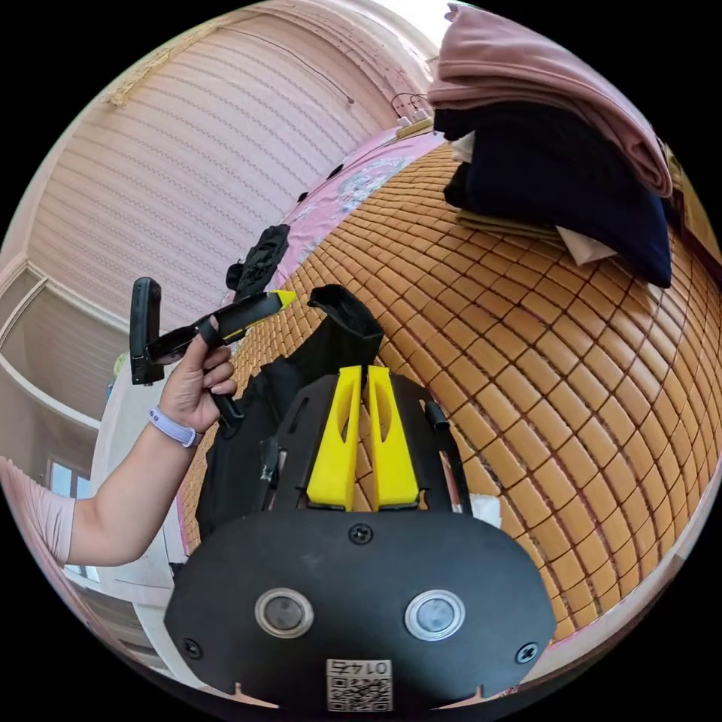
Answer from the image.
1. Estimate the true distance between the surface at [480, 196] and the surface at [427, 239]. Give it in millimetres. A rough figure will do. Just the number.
127
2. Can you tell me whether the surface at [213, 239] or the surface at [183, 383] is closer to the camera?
surface at [183, 383]
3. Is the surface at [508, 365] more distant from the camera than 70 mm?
yes
